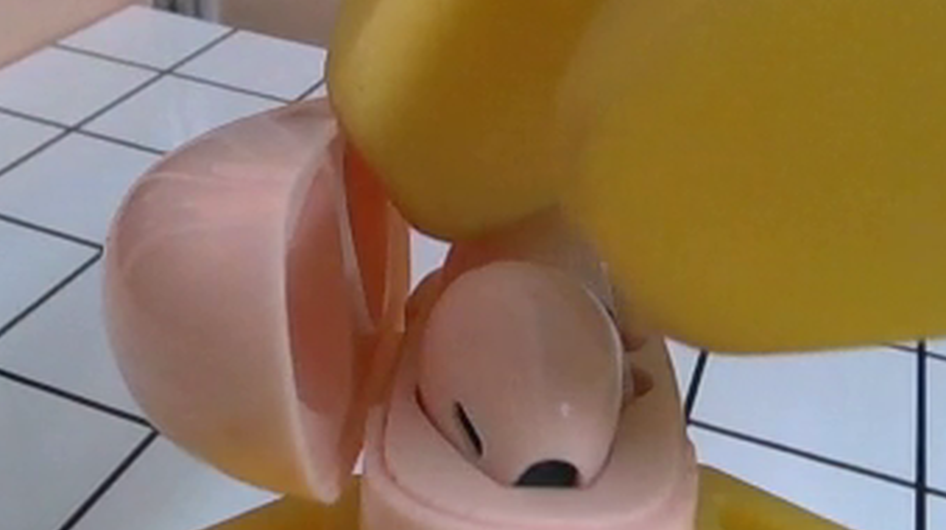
If this photo were printed as a transparency, would the lid appear on the left or right when viewed face-up? left
Which side of the lid, left or right in the image, would need padding to protect it from a sideways knock against the seated earbud at (520, 350)? right
